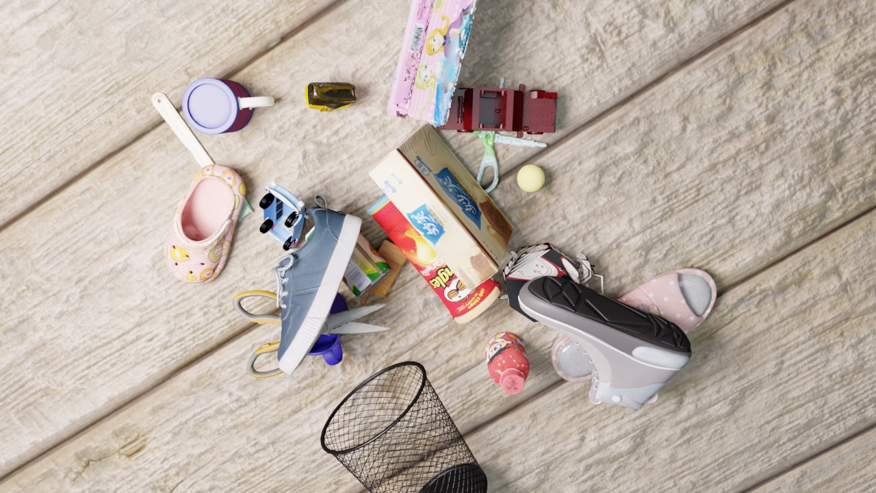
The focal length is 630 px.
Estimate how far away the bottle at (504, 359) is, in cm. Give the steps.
Edges: (497, 332), (517, 393)
Real size parallel to the image plane ~ 9.4 cm
Apparent size = sqrt((517 - 497)**2 + (393 - 332)**2) = 64 px
Depth = focal length * real size / apparent size = 630 * 9.4 / 64 = 92.5 cm
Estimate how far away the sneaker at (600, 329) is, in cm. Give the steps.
Edges: (518, 293), (687, 362)
Real size parallel to the image plane ~ 26.0 cm
Apparent size = sqrt((687 - 518)**2 + (362 - 293)**2) = 183 px
Depth = focal length * real size / apparent size = 630 * 26.0 / 183 = 89.5 cm
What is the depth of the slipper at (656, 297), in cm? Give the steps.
Edges: (551, 361), (715, 283)
Real size parallel to the image plane ~ 27.6 cm
Apparent size = sqrt((715 - 551)**2 + (361 - 283)**2) = 182 px
Depth = focal length * real size / apparent size = 630 * 27.6 / 182 = 95.5 cm
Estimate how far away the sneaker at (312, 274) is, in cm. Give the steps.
Edges: (342, 212), (279, 369)
Real size parallel to the image plane ~ 22.4 cm
Apparent size = sqrt((342 - 279)**2 + (369 - 212)**2) = 169 px
Depth = focal length * real size / apparent size = 630 * 22.4 / 169 = 83.5 cm
